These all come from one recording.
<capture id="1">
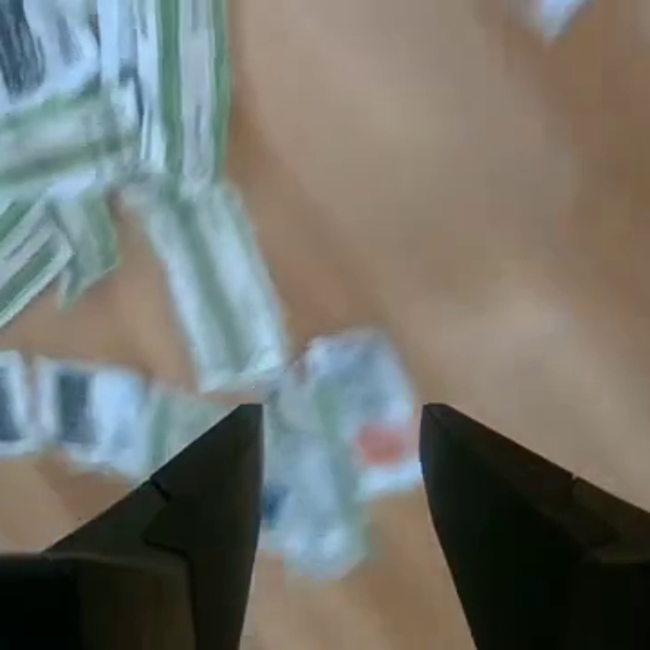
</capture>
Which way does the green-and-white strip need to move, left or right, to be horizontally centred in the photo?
right

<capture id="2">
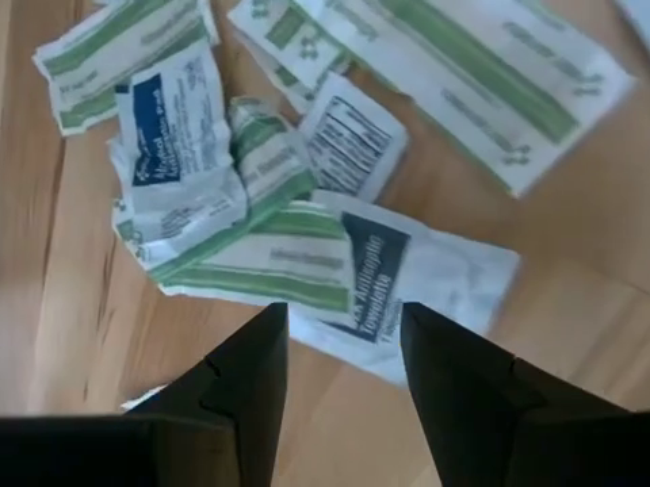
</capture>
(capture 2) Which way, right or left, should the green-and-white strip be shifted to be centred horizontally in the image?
left

